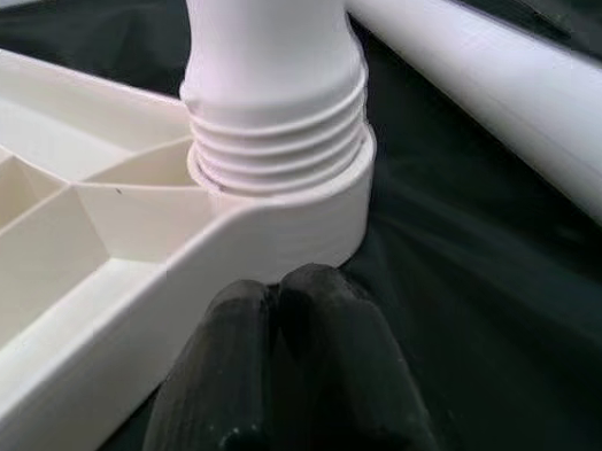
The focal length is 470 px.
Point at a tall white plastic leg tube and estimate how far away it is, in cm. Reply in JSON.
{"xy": [275, 86], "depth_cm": 10.8}
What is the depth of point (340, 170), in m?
0.12
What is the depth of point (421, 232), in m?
0.15
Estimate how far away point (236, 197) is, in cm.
12.2
